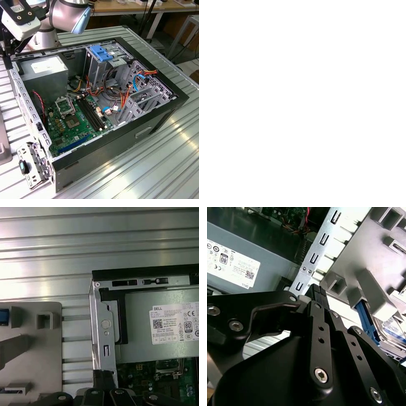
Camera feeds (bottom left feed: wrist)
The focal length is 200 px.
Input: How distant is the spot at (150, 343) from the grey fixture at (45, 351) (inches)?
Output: 8.5
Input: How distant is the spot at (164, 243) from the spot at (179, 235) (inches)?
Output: 1.4
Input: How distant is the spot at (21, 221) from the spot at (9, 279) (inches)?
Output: 4.6
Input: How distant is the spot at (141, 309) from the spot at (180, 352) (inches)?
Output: 2.6
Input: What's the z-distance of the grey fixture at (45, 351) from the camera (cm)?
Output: 35.9
